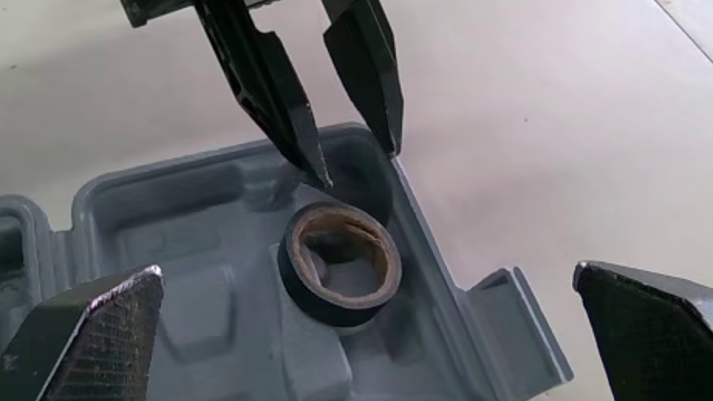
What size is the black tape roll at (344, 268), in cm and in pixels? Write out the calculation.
Physical span ~ 4.2 cm
Endpoints: (283, 237), (394, 293)
Span in pixels = sqrt((394 - 283)**2 + (293 - 237)**2) = 124 px
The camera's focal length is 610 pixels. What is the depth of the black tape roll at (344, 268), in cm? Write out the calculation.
Distance from the camera = focal length * physical span / span in pixels = 610 * 4.2 / 124 = 20.7 cm
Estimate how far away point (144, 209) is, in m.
0.230
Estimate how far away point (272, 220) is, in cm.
23.0
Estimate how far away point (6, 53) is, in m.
0.279
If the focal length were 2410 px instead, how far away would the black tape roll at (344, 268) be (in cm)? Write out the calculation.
Distance from the camera = focal length * physical span / span in pixels = 2410 * 4.2 / 124 = 81.6 cm
